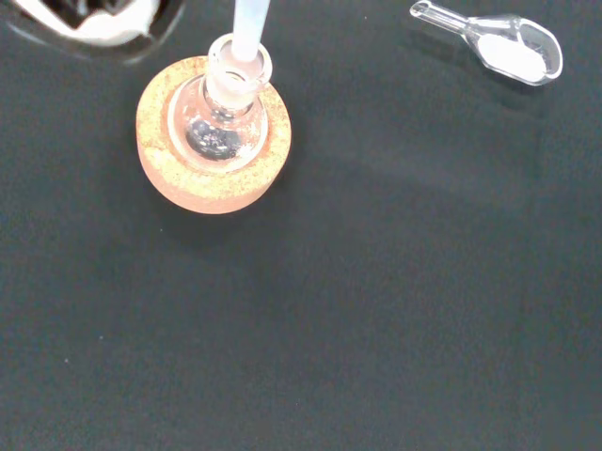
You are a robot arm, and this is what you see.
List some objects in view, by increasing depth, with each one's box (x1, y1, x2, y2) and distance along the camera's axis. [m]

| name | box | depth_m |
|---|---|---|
| glass round-bottom flask | [167, 34, 272, 173] | 0.273 |
| white powder | [478, 35, 547, 82] | 0.382 |
| clear glass scoop | [410, 0, 562, 86] | 0.383 |

